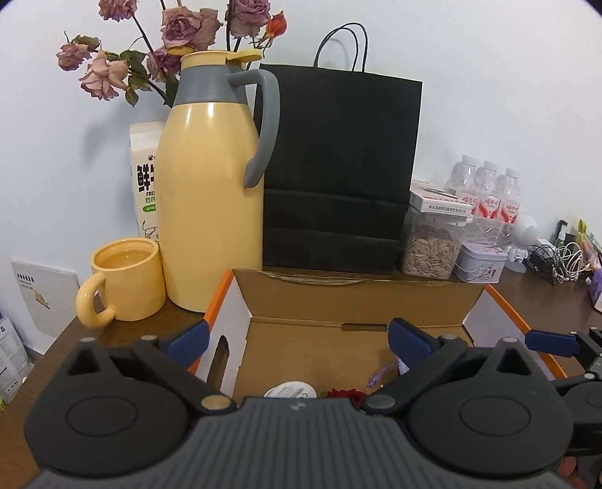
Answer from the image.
Q1. For this image, determine the depth of the surface at (x=236, y=61). (in centimeters)
A1. Looks like 25.1 centimeters.

Q2. For this image, determine the depth of the surface at (x=214, y=147). (in centimeters)
A2. Looks like 26.8 centimeters.

Q3. For this image, determine the depth of the surface at (x=516, y=310). (in centimeters)
A3. Looks like 37.8 centimeters.

Q4. For this image, determine the depth of the surface at (x=184, y=151). (in centimeters)
A4. Looks like 26.5 centimeters.

Q5. For this image, determine the depth of the surface at (x=452, y=344). (in centimeters)
A5. Looks like 8.7 centimeters.

